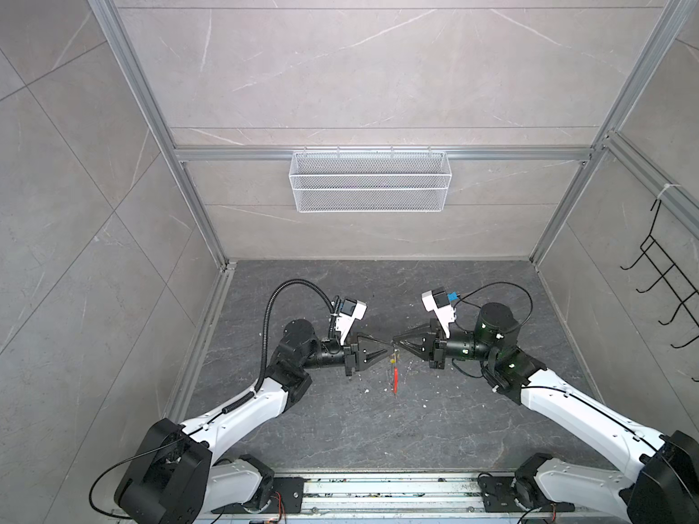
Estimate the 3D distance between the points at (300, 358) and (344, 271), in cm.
61.5
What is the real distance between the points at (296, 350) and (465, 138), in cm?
73.9
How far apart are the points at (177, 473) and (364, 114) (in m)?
0.857
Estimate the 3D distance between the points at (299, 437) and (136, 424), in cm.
46.5
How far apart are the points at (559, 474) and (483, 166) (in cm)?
80.6
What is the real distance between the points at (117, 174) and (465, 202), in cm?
94.5
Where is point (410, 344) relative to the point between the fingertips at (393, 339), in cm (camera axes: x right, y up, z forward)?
3.3, -1.2, -0.2
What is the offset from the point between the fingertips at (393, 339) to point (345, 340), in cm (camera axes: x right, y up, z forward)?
-9.8, 0.1, -2.2
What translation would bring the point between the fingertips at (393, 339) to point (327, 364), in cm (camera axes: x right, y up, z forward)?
-13.3, -5.0, -1.4
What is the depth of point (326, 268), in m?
1.203
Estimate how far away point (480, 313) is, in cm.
58.6
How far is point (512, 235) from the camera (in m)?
1.173
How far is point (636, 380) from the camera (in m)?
0.835
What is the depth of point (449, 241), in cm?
120.1
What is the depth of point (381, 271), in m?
1.198
